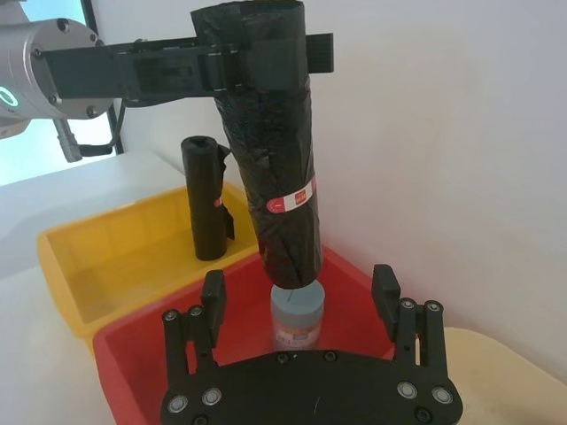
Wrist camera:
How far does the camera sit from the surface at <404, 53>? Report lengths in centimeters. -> 29.0cm
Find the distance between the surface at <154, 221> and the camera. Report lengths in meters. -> 0.477m
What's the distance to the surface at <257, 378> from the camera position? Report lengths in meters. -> 0.109m
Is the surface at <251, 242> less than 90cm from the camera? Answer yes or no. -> yes
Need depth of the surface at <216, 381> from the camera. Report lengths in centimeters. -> 10.9cm
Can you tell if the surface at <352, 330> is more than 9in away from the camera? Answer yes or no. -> yes
